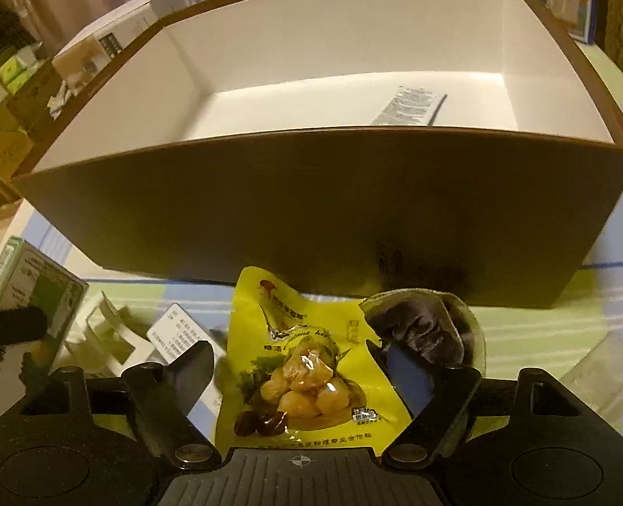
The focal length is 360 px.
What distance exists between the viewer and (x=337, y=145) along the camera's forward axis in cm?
11.5

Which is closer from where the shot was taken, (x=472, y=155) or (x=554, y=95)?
(x=472, y=155)

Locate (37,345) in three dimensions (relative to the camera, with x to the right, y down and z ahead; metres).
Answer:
(-0.158, 0.053, 0.162)

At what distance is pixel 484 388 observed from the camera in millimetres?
80

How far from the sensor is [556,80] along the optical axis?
0.14 meters

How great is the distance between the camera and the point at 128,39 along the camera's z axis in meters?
0.38

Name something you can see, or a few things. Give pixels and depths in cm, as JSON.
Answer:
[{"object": "yellow pouch", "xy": [306, 362], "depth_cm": 13.1}]

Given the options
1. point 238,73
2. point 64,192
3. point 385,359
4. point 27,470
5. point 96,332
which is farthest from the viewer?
point 238,73

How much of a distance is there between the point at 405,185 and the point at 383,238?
3.6cm

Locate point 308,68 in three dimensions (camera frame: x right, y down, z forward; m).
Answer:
(-0.002, -0.191, 0.342)

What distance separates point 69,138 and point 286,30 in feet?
0.73

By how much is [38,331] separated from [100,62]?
0.42 m

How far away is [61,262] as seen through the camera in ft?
1.01

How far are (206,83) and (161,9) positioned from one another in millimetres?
142

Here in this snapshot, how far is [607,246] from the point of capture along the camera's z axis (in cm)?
17.8

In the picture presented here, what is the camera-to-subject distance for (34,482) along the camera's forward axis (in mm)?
37

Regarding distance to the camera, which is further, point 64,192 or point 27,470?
point 64,192

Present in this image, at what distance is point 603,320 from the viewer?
157mm
